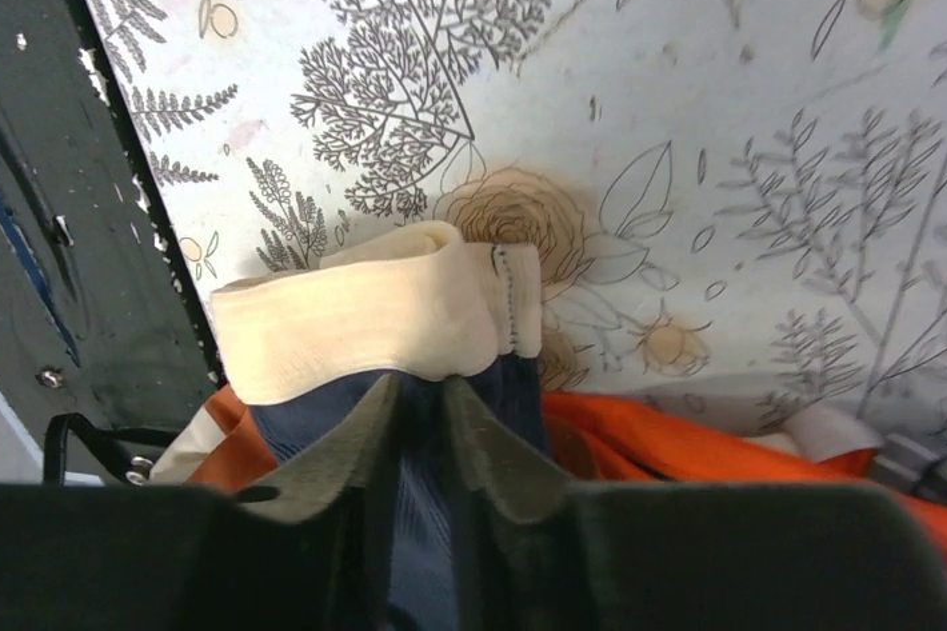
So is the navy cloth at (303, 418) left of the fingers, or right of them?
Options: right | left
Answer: left
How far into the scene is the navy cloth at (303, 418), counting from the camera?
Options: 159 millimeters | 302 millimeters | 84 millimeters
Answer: 159 millimeters
